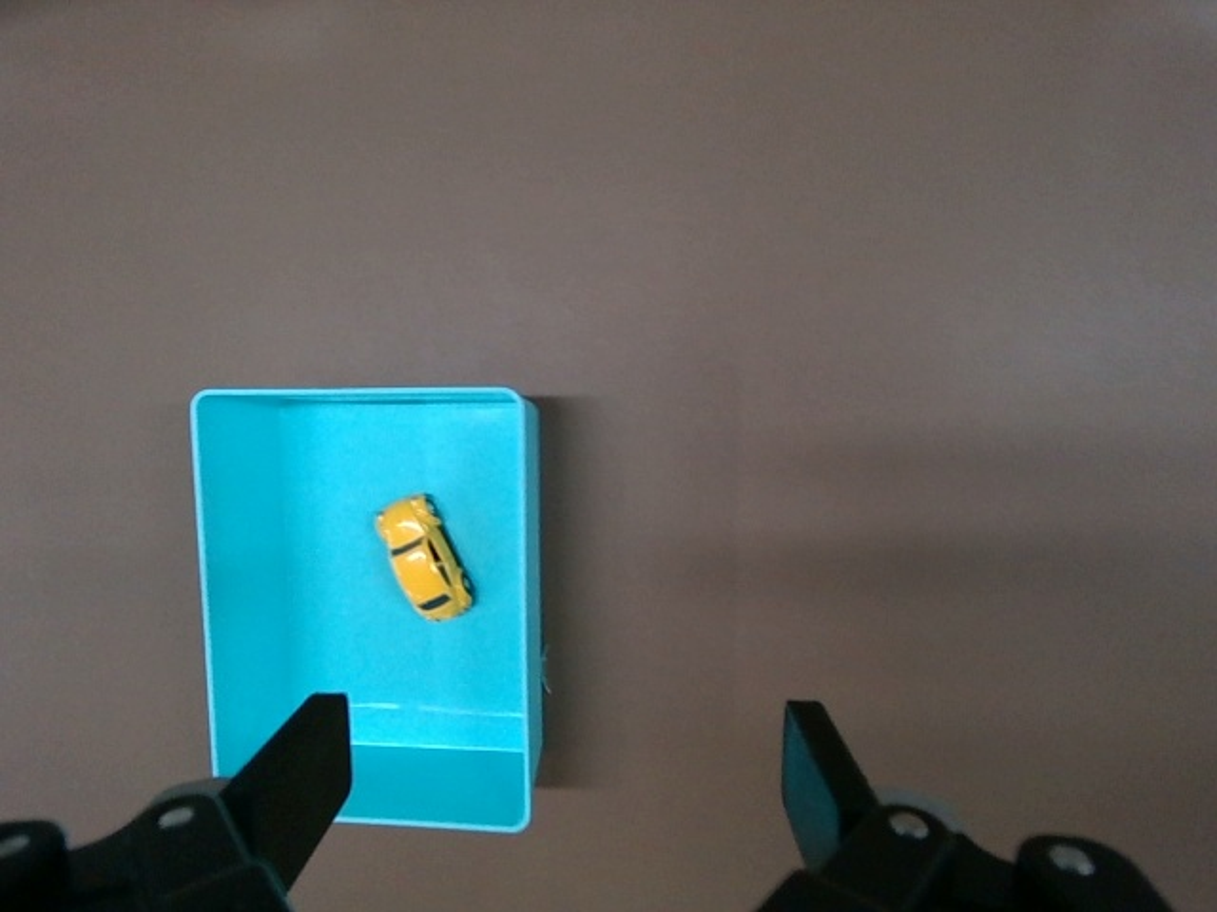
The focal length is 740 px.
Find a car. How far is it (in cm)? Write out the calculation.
Position in the image: (421, 557)
Endpoints: (397, 503), (450, 618)
Size in pixels = √((450 − 397)² + (618 − 503)²) = 127 px
Real size ≈ 10.3 cm
Distance from the camera = focal length × real size ÷ size in pixels = 740 × 10.3 ÷ 127 = 60.0 cm
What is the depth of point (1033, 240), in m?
0.56
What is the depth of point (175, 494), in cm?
63.4
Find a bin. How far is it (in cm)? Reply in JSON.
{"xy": [438, 781], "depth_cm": 58.6}
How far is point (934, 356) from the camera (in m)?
0.57
